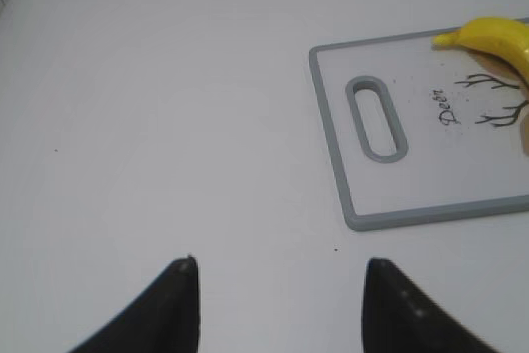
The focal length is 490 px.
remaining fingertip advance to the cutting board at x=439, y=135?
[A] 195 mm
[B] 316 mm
B
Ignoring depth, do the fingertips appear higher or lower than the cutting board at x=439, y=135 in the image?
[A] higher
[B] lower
B
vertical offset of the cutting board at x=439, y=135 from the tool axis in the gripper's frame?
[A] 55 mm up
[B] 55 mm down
B
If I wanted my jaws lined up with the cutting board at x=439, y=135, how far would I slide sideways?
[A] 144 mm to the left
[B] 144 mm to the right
B
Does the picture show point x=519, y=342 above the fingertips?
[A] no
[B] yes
A
